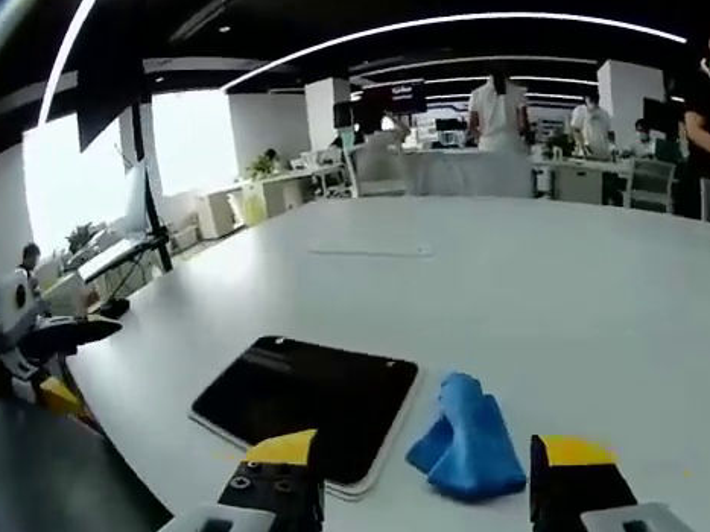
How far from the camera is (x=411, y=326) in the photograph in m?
0.398

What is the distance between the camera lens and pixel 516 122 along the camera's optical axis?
196.4 centimetres

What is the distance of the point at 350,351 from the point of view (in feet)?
1.194

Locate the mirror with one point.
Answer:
[307, 395]

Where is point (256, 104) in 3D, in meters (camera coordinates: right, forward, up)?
(-2.003, 5.422, 3.107)

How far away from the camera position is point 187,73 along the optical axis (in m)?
4.095

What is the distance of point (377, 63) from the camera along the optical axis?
535.8cm

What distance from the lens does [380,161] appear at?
220.8cm

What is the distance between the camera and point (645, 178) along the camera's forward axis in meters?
1.882

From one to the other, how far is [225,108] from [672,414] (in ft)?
20.624

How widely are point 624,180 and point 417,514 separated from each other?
3318 mm

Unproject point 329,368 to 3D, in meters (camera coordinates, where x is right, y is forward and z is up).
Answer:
(-0.031, 0.341, -0.112)

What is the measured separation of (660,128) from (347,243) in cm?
388.3

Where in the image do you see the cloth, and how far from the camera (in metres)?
(470,440), 0.191 metres

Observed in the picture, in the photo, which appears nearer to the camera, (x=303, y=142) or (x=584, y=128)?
(x=584, y=128)

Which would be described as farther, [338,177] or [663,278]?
[338,177]

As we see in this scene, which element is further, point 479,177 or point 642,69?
point 642,69

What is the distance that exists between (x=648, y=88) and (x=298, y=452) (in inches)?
247.83

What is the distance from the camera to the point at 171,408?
31.8cm
